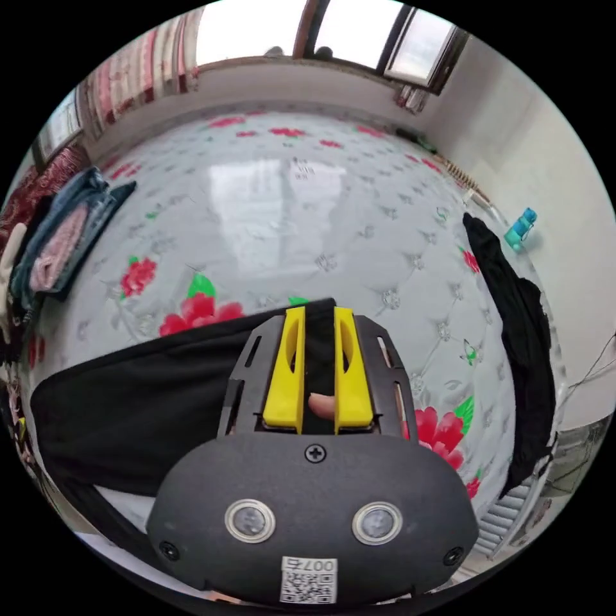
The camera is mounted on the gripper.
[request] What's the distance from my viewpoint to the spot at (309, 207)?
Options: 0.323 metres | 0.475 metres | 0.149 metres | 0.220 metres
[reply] 0.323 metres
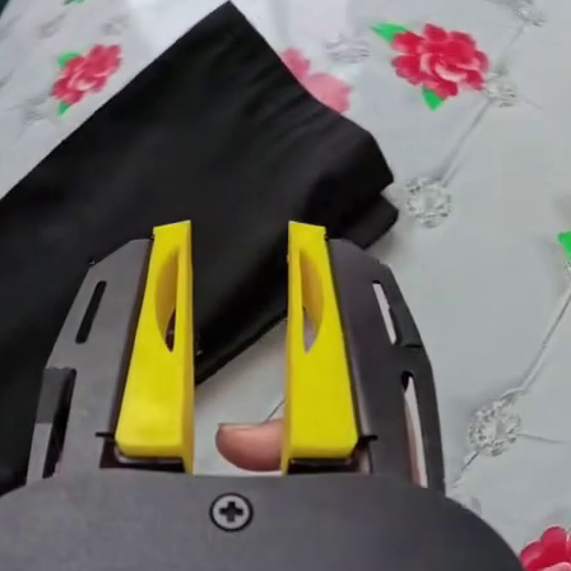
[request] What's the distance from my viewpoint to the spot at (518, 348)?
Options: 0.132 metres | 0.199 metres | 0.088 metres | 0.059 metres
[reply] 0.199 metres
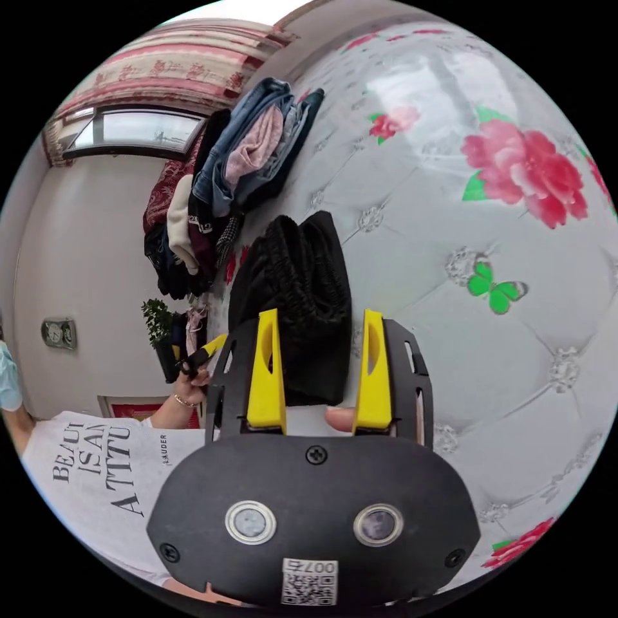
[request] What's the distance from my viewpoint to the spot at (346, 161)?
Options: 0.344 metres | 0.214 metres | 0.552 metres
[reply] 0.214 metres
